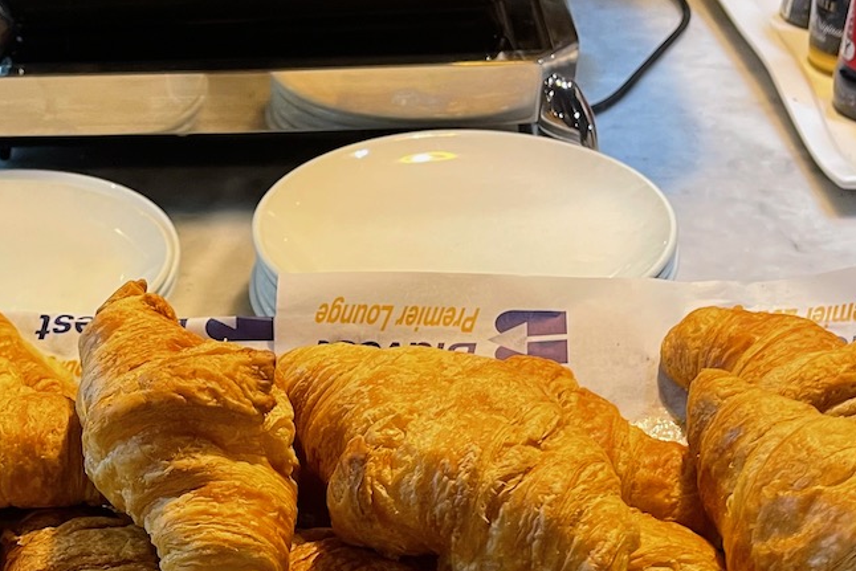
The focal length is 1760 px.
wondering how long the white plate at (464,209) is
7.6 inches
